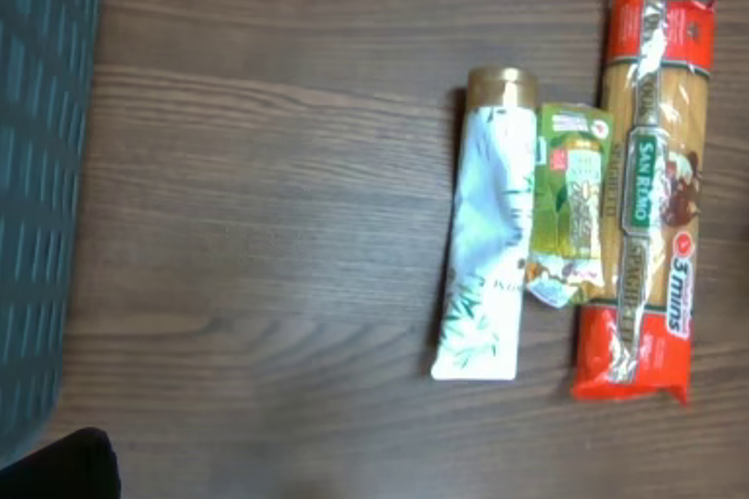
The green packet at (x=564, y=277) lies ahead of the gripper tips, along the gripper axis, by 30 cm.
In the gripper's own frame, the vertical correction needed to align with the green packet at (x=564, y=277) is 14 cm down.
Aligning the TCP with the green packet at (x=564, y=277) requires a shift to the right.
